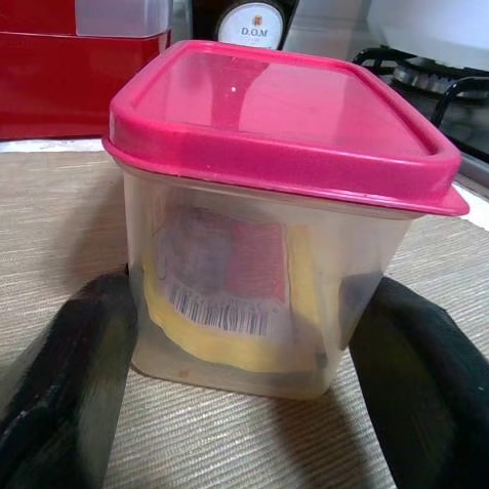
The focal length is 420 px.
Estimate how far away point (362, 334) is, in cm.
9.2
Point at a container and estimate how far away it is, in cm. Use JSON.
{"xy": [282, 173], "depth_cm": 6.7}
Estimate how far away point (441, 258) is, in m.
0.168
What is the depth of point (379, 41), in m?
0.382
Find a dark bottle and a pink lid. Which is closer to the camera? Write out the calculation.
Dark bottle: pixel (259, 25), depth ≈ 34.3 cm
Pink lid: pixel (259, 144), depth ≈ 6.4 cm
Comparison: 6.4 < 34.3
Answer: pink lid
